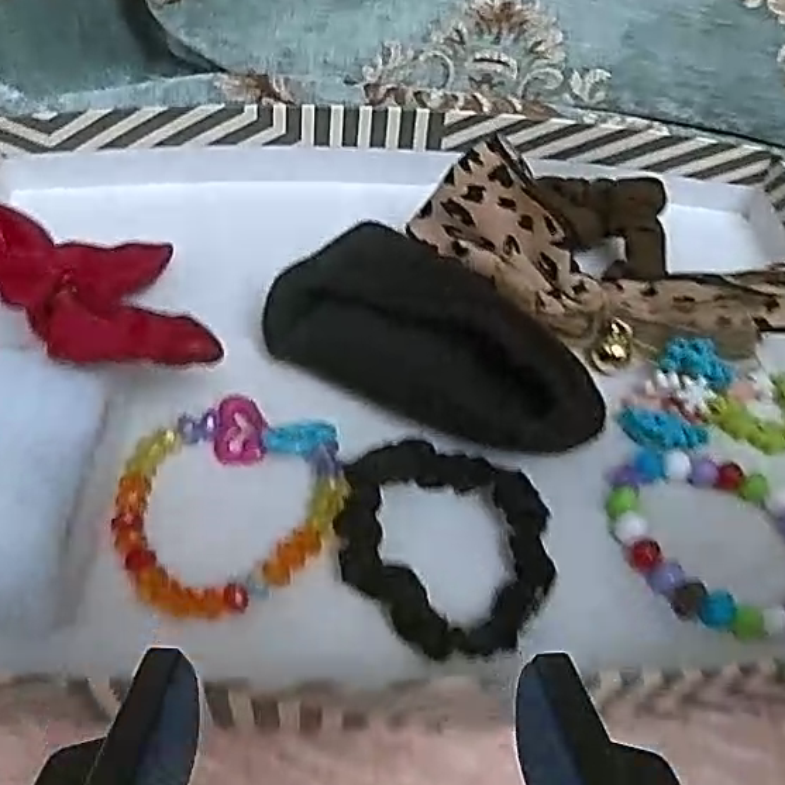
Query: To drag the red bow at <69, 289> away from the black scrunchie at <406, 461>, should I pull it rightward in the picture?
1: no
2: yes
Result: 1
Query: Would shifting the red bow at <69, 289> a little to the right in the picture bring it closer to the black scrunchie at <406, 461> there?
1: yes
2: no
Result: 1
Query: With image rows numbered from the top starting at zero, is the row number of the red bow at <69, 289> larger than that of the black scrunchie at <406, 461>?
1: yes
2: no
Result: 2
